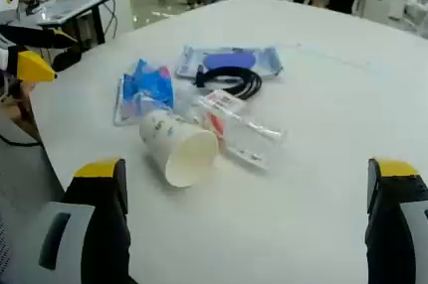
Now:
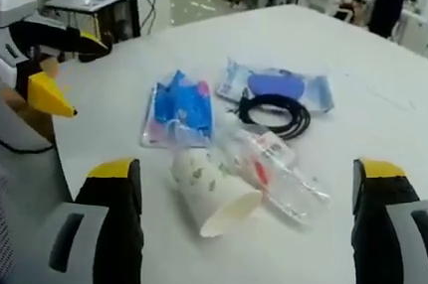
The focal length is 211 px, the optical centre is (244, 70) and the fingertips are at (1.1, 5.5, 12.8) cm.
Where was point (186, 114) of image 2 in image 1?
[150, 92]
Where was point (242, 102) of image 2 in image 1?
[198, 76]
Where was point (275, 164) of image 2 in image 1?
[225, 113]
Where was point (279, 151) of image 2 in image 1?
[228, 102]
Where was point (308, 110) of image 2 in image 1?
[259, 75]
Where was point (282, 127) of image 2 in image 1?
[234, 88]
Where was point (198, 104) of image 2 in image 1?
[161, 85]
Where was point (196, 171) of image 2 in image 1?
[157, 124]
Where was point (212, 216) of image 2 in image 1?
[171, 155]
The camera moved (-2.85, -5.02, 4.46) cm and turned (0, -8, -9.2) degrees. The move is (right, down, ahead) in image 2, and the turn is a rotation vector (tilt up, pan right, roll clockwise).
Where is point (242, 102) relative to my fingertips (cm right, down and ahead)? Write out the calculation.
Match in image 1: (198, 76)
Lens distortion: small
With the camera's turn undone = (198, 76) rotated by (0, 8, 9.2) degrees = (228, 71)
Shift in y = 71 − 102 = -31 px
Pixels from centre = 71 − 70 = 1 px
Depth = (focal length × move down − pixels from centre × move ahead) / shift = (211 × (-5.02) − 1 × 4.46) / (-31) = (-1059.22 − 4.46) / (-31) = -1063.68 / (-31) = 34.3 cm
Right of the camera = (x − centre x) × depth / focal length = (242 − 244) × 34.3 / 211 = -0.3 cm
Down from the camera = (y − centre y) × depth / focal length = (102 − 70) × 34.3 / 211 = 5.2 cm
Offset = (right, down, depth) − fingertips = (-0.3, 5.2, 34.3) − (1.1, 5.5, 12.8) = (-1.4, -0.3, 21.5) cm
Would the fingertips close on that exact spot? no
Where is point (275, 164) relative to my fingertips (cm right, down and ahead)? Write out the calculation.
Match in image 1: (225, 113)
Lens distortion: too large to triangulate
Depth ≈ 20.4 cm
Right of the camera ≈ 3.3 cm
Down from the camera ≈ 9.9 cm
Offset = (right, down, depth) − fingertips = (3.3, 9.9, 20.4) − (1.1, 5.5, 12.8) = (2.2, 4.4, 7.6) cm
Would the fingertips close on that exact spot? no
